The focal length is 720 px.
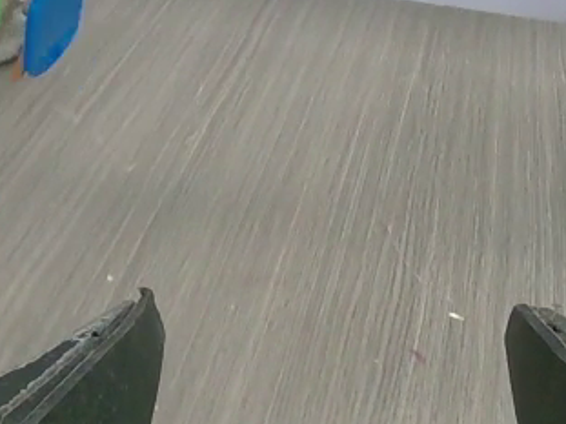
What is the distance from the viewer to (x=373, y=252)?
16.49 inches

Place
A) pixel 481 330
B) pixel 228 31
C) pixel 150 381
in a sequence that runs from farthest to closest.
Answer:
pixel 228 31 → pixel 481 330 → pixel 150 381

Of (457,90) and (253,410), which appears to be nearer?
(253,410)

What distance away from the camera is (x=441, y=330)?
37.5 cm

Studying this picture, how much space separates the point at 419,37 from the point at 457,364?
1.082 ft

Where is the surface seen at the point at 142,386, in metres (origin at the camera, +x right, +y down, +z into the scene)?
(-0.026, 0.033, 0.136)

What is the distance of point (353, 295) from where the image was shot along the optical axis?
39.6cm

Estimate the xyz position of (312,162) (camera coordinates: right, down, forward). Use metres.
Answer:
(0.020, -0.033, 0.481)

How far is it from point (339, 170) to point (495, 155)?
11.0cm

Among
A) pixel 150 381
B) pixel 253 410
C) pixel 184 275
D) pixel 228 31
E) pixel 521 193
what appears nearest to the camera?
pixel 150 381

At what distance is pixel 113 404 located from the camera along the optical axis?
0.391 feet

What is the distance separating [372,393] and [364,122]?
22.5cm

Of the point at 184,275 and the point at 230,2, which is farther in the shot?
the point at 230,2

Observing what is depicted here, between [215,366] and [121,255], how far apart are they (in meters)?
0.099

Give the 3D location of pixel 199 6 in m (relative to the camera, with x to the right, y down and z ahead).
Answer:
(-0.072, -0.179, 0.639)

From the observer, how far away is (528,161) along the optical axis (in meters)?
0.478

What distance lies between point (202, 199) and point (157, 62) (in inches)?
6.52

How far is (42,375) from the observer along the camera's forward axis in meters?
0.103

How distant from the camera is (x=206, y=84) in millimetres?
550

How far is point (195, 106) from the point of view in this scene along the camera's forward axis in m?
0.528

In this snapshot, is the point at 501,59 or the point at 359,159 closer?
the point at 359,159

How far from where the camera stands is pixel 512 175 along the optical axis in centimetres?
46.7

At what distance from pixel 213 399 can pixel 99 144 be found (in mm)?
220
